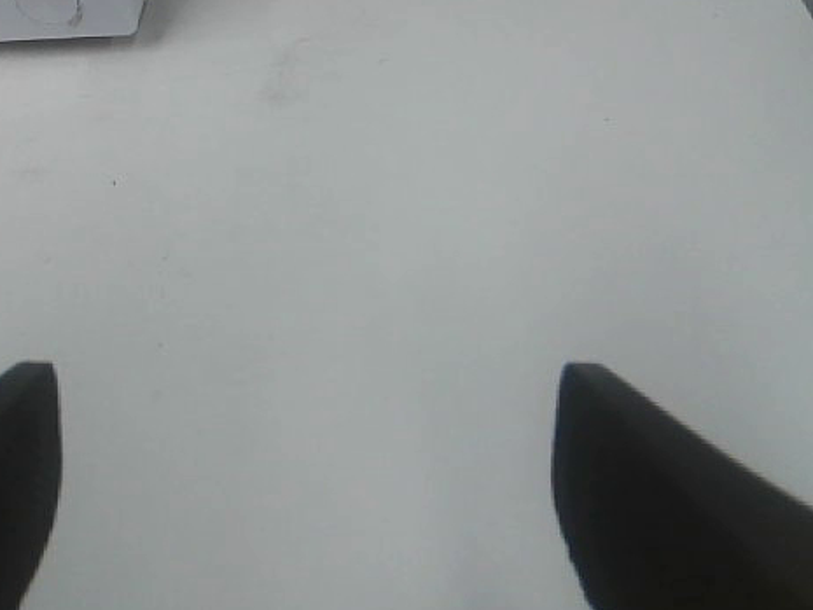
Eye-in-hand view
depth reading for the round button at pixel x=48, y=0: 49.9cm.
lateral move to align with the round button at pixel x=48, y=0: 14.1cm left.
